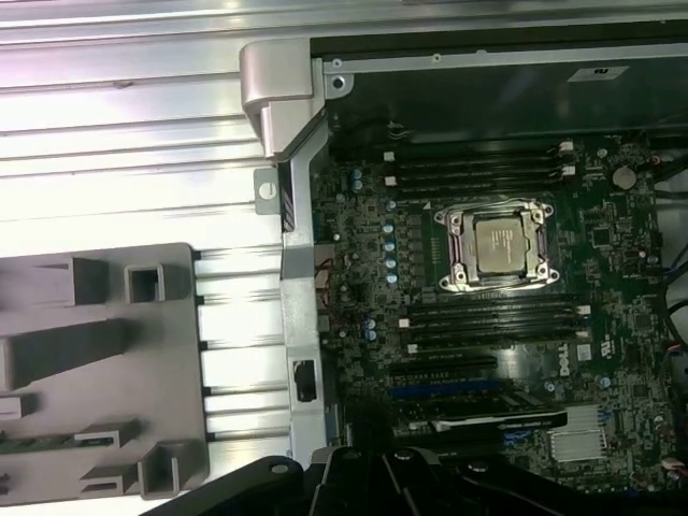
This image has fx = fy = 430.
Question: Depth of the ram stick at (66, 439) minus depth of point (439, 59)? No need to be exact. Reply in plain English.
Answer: Along the optical axis, the ram stick at (66, 439) is offset behind point (439, 59) by 14 cm.

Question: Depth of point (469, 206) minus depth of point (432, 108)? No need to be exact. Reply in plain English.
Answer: Along the optical axis, point (469, 206) is offset behind point (432, 108) by 8 cm.

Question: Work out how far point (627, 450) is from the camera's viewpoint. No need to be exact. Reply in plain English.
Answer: Looking through the camera, point (627, 450) is about 36 cm away.

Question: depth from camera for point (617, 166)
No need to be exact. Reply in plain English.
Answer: From the lens, point (617, 166) is about 36 cm away.

